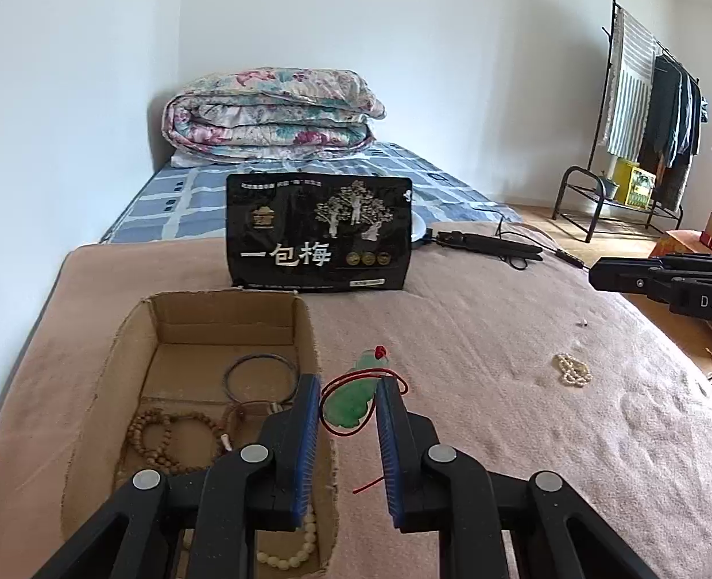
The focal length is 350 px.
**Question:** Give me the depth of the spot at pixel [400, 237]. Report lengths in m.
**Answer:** 0.448 m

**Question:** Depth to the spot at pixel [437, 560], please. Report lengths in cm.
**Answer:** 19.0 cm

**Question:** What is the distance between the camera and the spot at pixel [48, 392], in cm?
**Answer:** 24.8 cm

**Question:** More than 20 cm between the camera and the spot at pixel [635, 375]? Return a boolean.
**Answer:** true

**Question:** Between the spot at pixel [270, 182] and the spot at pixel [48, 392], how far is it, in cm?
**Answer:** 34.8 cm

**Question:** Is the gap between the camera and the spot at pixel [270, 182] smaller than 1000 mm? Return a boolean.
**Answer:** true

